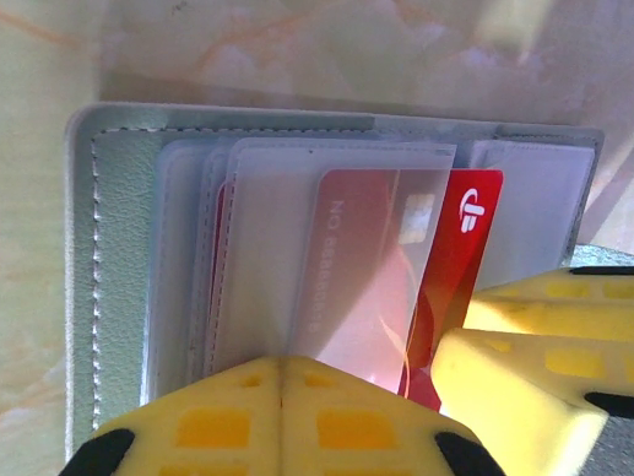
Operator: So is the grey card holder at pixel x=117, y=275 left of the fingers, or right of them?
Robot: From what I can see, left.
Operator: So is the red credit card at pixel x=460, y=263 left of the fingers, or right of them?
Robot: From what I can see, right.
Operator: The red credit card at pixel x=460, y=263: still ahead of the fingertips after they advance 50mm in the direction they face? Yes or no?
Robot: No.
